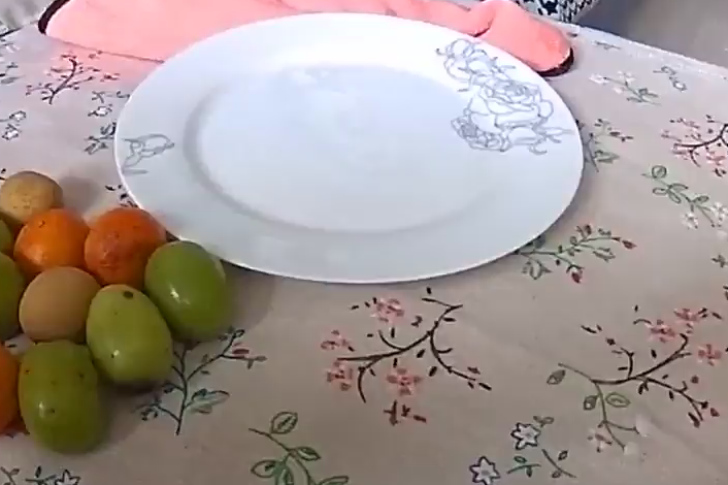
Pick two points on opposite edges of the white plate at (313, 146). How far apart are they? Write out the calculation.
Physical size: about 20.2 cm
Edges: (116, 148), (581, 148)
Size in pixels = 581 - 116 = 465 px
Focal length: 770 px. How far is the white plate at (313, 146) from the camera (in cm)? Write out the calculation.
Distance = focal length * physical size / size in pixels = 770 * 20.2 / 465 = 33.4 cm
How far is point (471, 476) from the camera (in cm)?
23.4
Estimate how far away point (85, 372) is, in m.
0.224
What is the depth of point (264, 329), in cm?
26.4
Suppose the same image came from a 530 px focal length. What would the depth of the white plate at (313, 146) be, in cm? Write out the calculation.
Distance = focal length * physical size / size in pixels = 530 * 20.2 / 465 = 23.0 cm
